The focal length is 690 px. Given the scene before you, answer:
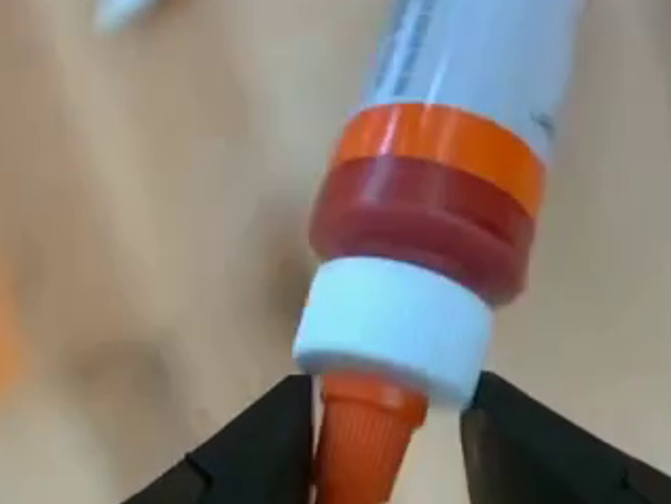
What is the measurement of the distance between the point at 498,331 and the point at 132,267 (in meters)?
0.093

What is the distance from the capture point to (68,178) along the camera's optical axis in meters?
0.175

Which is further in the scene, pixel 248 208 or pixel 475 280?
pixel 248 208

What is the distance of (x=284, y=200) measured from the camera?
166mm

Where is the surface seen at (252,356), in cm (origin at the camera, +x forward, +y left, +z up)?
(17.4, 2.1, -2.7)

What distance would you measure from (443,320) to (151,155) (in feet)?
0.342

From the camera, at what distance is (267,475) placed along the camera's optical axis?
0.231 feet

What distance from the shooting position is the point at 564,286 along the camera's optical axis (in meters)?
0.158

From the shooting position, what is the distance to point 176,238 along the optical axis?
0.172 meters

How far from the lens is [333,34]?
15.8 centimetres

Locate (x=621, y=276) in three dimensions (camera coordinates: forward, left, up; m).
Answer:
(0.156, -0.065, -0.006)

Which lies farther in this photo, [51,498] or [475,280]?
[51,498]

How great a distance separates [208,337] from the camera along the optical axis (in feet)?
0.575

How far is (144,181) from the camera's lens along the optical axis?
17.1 cm

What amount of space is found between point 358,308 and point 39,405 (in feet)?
0.437

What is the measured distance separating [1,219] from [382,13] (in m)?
0.110

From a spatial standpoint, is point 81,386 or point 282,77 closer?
point 282,77

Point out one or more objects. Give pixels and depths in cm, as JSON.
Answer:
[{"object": "red-orange food coloring bottle", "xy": [464, 94], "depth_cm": 9.7}, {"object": "white collar", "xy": [379, 344], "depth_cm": 8.8}]
